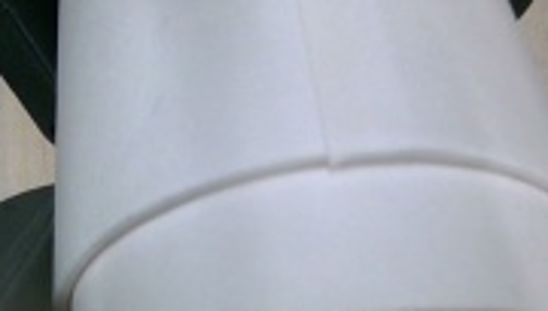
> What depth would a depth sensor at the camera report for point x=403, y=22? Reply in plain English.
From the viewpoint of this photo, point x=403, y=22 is 2.5 inches away.
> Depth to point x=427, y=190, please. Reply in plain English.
In this image, the depth of point x=427, y=190 is roughly 2.1 inches.
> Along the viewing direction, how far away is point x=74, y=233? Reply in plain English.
Seen from the camera, point x=74, y=233 lies at a depth of 2.4 inches.
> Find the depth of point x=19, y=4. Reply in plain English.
In this image, the depth of point x=19, y=4 is roughly 4.2 inches.
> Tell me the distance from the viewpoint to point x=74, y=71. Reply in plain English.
The distance from the camera to point x=74, y=71 comes out to 2.9 inches.
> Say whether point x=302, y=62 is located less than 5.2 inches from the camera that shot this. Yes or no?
Yes
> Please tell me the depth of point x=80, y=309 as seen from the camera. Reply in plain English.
From the look of it, point x=80, y=309 is 2.4 inches from the camera.
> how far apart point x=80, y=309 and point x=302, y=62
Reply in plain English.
The straight-line distance between point x=80, y=309 and point x=302, y=62 is 1.2 inches.
